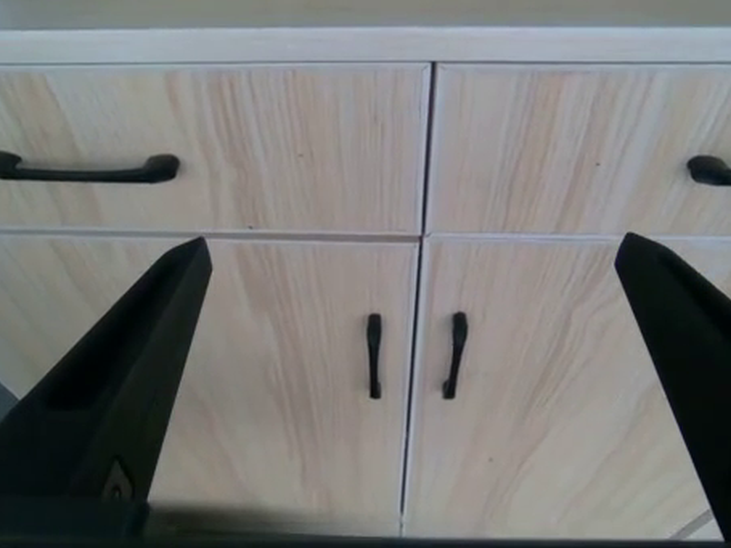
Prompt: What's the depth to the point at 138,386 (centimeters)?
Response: around 8.4 cm

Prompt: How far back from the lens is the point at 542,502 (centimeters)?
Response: around 82.2 cm

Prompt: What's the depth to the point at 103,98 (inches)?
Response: around 11.1 in

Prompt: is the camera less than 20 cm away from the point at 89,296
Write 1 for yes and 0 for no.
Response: 0

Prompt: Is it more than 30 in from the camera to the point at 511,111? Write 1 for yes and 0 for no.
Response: 0

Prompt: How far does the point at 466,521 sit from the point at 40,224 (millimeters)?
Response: around 816 mm

